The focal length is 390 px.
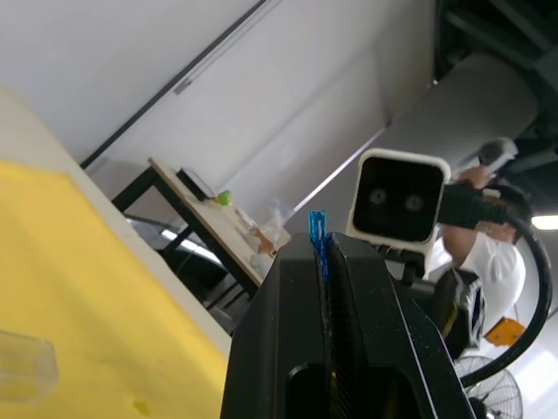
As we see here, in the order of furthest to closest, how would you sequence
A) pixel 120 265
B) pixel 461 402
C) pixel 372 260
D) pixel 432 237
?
1. pixel 120 265
2. pixel 432 237
3. pixel 372 260
4. pixel 461 402

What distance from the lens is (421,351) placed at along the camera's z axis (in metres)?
0.06

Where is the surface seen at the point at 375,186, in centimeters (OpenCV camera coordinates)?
(5.2, -1.3, 21.0)

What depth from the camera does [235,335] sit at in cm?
6.8

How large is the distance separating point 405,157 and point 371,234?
0.04 m

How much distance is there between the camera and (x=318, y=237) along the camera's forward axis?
0.09 metres

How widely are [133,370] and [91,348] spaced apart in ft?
0.15

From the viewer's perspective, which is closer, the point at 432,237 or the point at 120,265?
the point at 432,237

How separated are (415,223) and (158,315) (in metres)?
0.39

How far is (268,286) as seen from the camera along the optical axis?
7.3cm

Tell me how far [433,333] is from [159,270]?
0.60m

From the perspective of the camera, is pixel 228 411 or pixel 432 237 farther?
pixel 432 237

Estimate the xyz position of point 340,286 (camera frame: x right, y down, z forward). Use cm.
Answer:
(1.2, 1.5, 7.5)

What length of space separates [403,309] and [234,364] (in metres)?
0.03

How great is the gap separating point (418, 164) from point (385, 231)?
0.129ft

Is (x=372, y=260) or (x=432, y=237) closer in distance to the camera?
(x=372, y=260)

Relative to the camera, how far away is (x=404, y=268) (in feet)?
0.67

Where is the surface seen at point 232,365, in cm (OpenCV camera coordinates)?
(-0.8, 2.5, 6.3)

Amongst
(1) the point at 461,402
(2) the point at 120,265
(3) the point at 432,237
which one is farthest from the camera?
(2) the point at 120,265

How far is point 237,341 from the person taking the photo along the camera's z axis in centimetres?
6.6

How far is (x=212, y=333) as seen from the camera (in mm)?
604

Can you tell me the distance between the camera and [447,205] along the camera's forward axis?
205 mm

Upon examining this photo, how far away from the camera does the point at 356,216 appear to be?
8.37 inches
